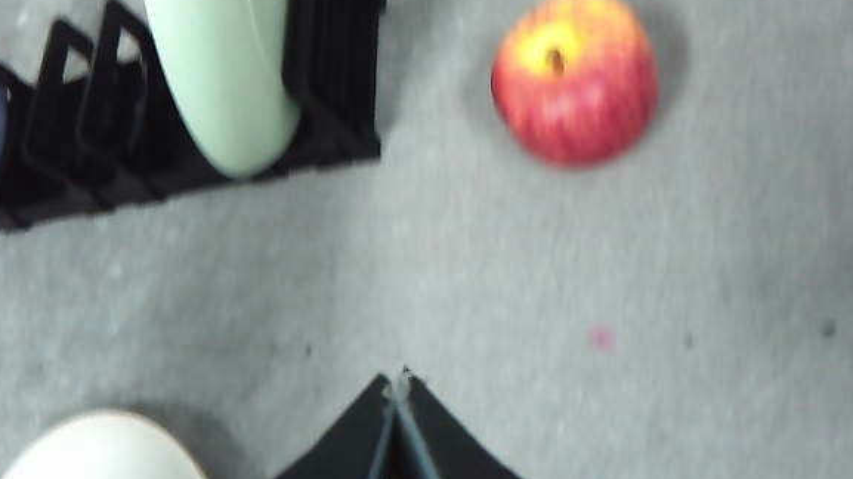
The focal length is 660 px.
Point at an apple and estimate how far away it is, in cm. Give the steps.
Location: (574, 77)
Edges: (539, 6), (614, 156)
Apparent size = sqrt((614 - 539)**2 + (156 - 6)**2) = 168 px
Physical size ~ 7.7 cm
Depth = focal length * physical size / apparent size = 660 * 7.7 / 168 = 30.2 cm
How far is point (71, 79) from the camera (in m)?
0.560
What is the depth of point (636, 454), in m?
0.290
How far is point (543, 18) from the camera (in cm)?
30.3
